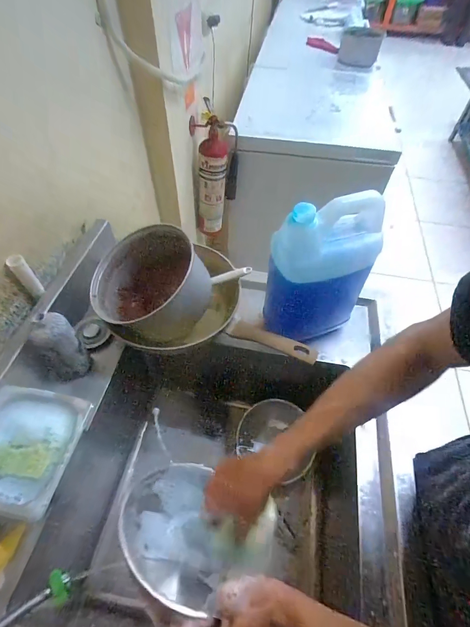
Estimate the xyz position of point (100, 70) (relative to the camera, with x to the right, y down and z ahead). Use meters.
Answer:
(-0.347, -0.629, 0.839)

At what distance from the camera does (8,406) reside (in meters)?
0.537

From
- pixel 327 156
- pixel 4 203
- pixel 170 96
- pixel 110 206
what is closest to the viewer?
pixel 4 203

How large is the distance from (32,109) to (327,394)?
40.40 inches

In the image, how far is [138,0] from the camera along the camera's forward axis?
829mm

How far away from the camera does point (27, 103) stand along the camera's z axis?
0.852m

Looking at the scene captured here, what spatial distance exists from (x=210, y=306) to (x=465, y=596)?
609 millimetres

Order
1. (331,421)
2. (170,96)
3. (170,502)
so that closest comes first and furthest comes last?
1. (331,421)
2. (170,502)
3. (170,96)

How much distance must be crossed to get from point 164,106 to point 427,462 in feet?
3.764

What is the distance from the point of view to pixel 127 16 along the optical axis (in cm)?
92.0

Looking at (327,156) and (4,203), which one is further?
(327,156)

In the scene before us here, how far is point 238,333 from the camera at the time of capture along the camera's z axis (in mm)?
645

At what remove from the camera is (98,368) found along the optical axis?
71.7 centimetres

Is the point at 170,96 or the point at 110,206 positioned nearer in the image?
the point at 170,96

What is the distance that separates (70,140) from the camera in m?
0.960

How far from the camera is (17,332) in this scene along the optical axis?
0.635m

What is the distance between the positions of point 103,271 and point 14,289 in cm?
16.8

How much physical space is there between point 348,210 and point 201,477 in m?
0.482

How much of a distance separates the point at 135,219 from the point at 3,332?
727 millimetres

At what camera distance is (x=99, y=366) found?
0.719m

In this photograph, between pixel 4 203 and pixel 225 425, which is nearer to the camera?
pixel 4 203

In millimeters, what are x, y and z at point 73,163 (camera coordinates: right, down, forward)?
(-505, -468, 1014)

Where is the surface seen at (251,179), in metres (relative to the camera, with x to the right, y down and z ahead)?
(0.072, -0.590, 1.426)
